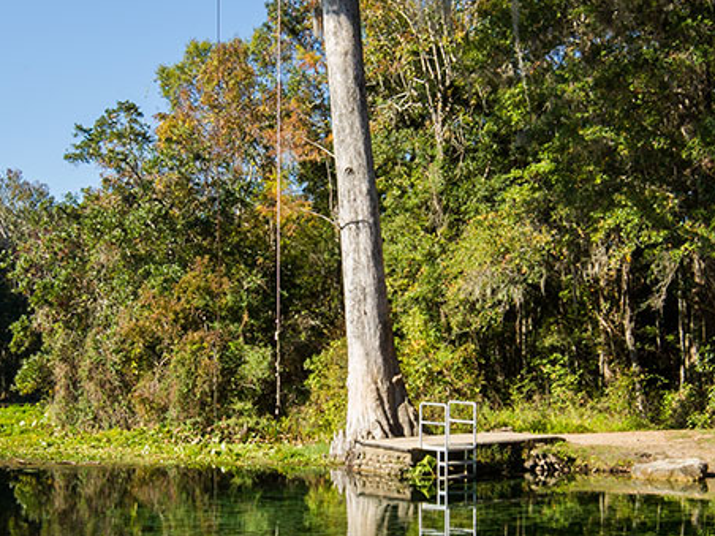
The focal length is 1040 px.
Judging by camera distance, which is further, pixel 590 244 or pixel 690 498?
pixel 590 244

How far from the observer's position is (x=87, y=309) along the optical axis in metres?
28.5

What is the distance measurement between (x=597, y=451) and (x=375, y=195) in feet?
20.4

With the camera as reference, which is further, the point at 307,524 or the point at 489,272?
the point at 489,272

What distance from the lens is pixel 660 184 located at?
22.1 m

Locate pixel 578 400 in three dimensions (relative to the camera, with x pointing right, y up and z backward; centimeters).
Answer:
(500, -307, -2345)

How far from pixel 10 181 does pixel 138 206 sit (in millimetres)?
51338

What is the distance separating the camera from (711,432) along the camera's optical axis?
778 inches

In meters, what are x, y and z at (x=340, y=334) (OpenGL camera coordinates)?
(-0.42, -1.69, -25.36)

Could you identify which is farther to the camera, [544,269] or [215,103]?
[215,103]

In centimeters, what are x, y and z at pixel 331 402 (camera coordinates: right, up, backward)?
(-61, -315, -2375)

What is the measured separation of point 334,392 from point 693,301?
8507 millimetres

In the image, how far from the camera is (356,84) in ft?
64.3

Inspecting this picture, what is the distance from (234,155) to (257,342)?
17.0 feet

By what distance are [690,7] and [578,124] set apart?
333cm

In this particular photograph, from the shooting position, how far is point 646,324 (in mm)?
26066

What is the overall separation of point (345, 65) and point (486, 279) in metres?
5.30

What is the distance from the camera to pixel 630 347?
933 inches

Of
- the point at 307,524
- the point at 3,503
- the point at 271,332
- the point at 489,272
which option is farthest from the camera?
the point at 271,332

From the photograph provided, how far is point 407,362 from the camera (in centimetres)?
2327

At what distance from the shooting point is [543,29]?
23.8 m

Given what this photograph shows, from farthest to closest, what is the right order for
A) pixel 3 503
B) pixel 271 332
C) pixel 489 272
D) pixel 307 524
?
pixel 271 332 > pixel 489 272 > pixel 3 503 > pixel 307 524

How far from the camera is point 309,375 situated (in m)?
25.3
